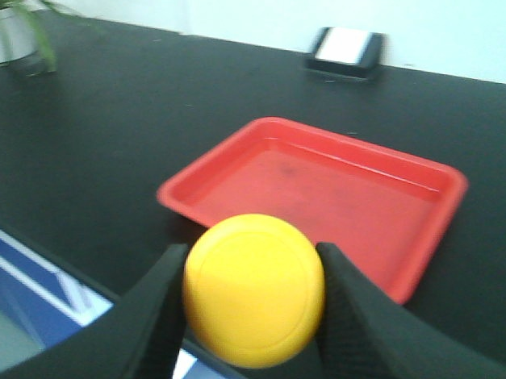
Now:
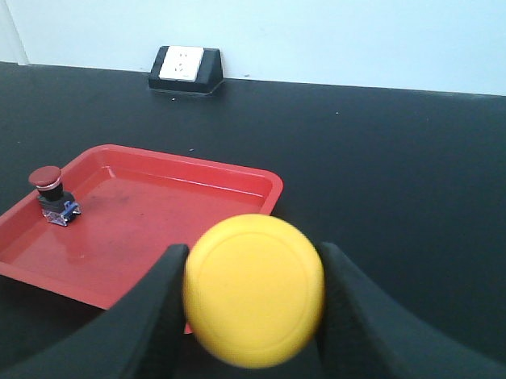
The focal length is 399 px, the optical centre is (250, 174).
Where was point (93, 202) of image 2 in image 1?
[259, 169]
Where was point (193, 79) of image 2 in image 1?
[353, 62]
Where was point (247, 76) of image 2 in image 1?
[408, 65]
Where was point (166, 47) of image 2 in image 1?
[327, 29]
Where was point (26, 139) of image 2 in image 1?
[194, 103]
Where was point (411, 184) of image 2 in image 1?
out of view
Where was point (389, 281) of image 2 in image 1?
out of view
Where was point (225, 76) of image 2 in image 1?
[382, 63]
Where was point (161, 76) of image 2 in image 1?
[318, 57]
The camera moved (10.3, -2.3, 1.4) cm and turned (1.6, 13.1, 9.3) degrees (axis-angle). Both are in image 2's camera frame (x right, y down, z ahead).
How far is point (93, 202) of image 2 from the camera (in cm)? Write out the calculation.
Same point in image 1: (259, 169)
Lens distortion: small
Corrected for the turn = (259, 169) rotated by (-1.6, -13.1, -9.3) degrees = (167, 186)
Disparity in x = 167 - 93 = 74 px
Pixels from centre = 167 - 250 = -83 px
Depth = (focal length × move right - pixels from centre × move ahead) / disparity = (399 × 10.3 - (-83) × 1.4) / 74 = (4109.7 - (-116.2)) / 74 = 4225.9 / 74 = 57.1 cm
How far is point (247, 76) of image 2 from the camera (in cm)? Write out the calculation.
Same point in image 1: (408, 65)
Lens distortion: small
Corrected for the turn = (408, 65) rotated by (-1.6, -13.1, -9.3) degrees = (292, 67)
Disparity in x = 292 - 247 = 45 px
Pixels from centre = 292 - 250 = 42 px
Depth = (focal length × move right - pixels from centre × move ahead) / disparity = (399 × 10.3 - 42 × 1.4) / 45 = (4109.7 - 58.8) / 45 = 4050.9 / 45 = 90.0 cm
